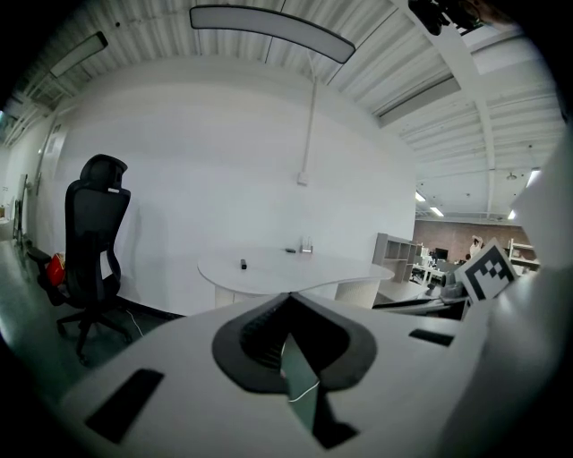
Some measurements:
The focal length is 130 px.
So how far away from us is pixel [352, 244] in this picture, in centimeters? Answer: 120.2 cm.
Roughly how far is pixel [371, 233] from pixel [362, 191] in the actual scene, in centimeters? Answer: 44.4 cm.
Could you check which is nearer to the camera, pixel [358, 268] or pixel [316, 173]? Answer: Pixel [358, 268].
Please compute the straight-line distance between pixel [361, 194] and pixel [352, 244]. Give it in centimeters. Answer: 49.6 cm.
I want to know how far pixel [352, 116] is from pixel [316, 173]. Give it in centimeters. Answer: 89.1 cm.
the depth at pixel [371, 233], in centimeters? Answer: 127.1 cm.
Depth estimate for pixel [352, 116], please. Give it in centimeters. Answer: 112.0 cm.
